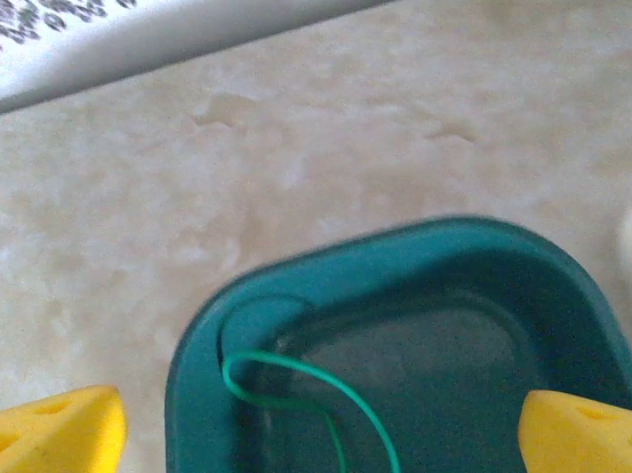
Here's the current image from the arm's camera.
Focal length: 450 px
Between the surface at (63,304) and the surface at (245,437), how far is it? Reply in plain English. It's about 6.3 in.
depth from camera for the surface at (584,413)
Reply in plain English. Somewhere near 3.1 in.
How far is the surface at (584,413) away from the surface at (25,162)? Reply in plain English. It's about 15.6 in.
What's the camera's distance to the surface at (245,437)? Reply in plain English. 8.2 in from the camera.
Please tell me the depth of the surface at (134,7) as seen from the camera. Reply in plain English. Somewhere near 12.8 in.
Is the surface at (63,304) at less than 20 in from the camera? Yes or no? yes
Next, the distance between the surface at (263,287) and the surface at (446,80). Reply in plain English. The distance is about 6.9 in.
What's the camera's distance to the surface at (263,287)? Reply in plain English. 7.3 in or so.
